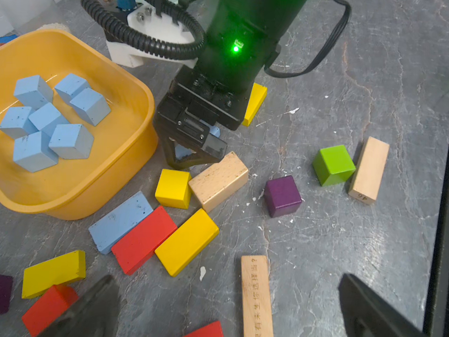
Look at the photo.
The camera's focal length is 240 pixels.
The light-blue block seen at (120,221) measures 28 mm across.
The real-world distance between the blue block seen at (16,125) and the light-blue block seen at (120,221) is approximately 178 mm.
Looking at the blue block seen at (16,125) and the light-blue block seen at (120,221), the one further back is the blue block.
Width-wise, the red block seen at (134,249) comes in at 31 mm.
